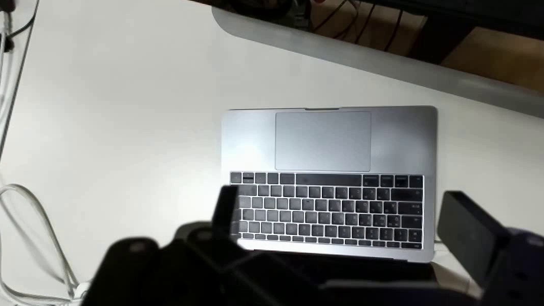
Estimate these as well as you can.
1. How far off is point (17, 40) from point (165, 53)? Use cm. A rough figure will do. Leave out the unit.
29
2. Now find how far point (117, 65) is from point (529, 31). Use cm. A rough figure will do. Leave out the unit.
60
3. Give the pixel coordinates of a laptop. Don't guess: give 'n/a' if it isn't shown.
(325, 178)
